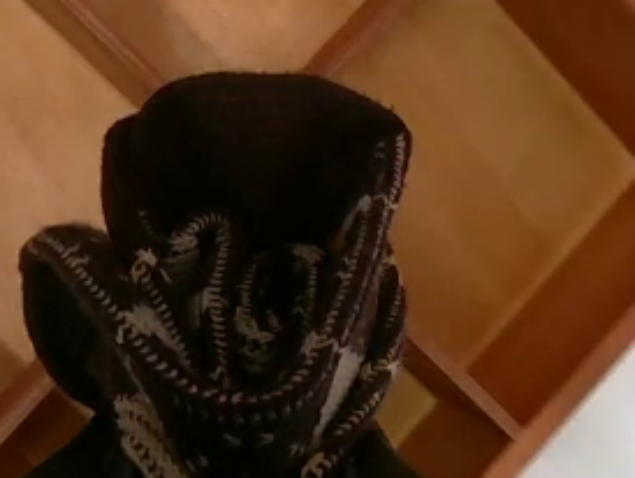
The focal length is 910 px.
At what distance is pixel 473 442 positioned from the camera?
20.7cm

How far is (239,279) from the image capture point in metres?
0.10

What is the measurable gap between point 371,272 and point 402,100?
5.49 inches

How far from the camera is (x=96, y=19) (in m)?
0.18

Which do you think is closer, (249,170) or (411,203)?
(249,170)

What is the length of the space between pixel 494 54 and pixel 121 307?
0.17 m

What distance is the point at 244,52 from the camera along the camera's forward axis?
0.23m

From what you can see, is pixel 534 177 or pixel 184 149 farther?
pixel 534 177

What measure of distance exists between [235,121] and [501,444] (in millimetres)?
115

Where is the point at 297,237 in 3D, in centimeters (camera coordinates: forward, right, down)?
(11.0, -0.2, 0.0)

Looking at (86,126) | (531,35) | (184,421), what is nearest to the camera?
(184,421)

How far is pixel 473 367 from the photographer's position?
0.24 meters

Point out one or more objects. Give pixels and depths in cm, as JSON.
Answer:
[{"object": "rolled dark brown patterned sock", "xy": [242, 305], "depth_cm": 10.2}, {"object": "wooden compartment tray", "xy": [594, 26], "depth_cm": 22.0}]

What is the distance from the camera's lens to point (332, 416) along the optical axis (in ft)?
0.33

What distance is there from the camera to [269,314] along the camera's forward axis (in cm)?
10.3

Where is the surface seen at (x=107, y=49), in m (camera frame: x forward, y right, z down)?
(0.193, -0.045, -0.040)

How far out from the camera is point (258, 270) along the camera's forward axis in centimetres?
10.5
